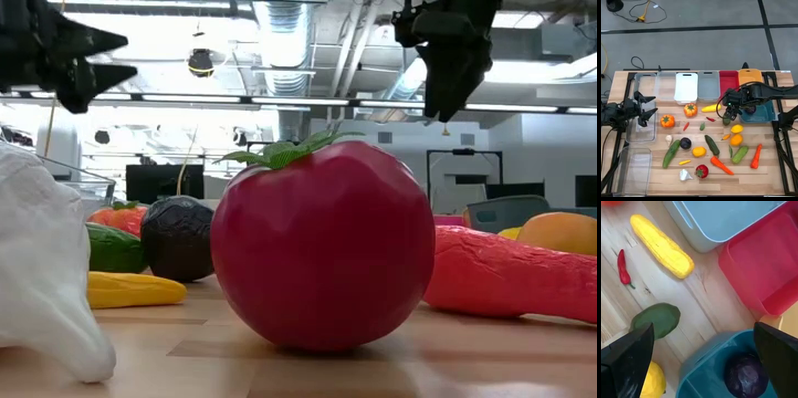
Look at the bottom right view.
Query: The purple round at pixel (745, 373) closer than 110 millimetres to the fingertips?
Options: No | Yes
Result: No
Query: what's the forward distance to the yellow cob at pixel (661, 246) from the fingertips along the gripper's axis
Options: 250 millimetres | 169 millimetres | 371 millimetres | 114 millimetres
Result: 169 millimetres
Query: Please give the horizontal and the vertical move that line up the jaws with the yellow cob at pixel (661, 246).
Options: left: 47 millimetres / up: 39 millimetres | right: 47 millimetres / down: 39 millimetres | right: 47 millimetres / up: 39 millimetres | left: 47 millimetres / down: 39 millimetres
Result: left: 47 millimetres / up: 39 millimetres
